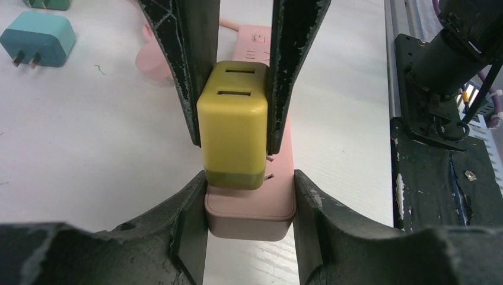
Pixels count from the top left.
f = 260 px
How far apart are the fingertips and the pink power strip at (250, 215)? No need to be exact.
38mm away.
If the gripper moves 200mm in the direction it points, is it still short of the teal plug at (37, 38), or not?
Nope.
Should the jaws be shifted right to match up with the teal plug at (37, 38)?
Nope.
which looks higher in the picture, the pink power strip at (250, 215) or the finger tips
The finger tips are higher in the picture.
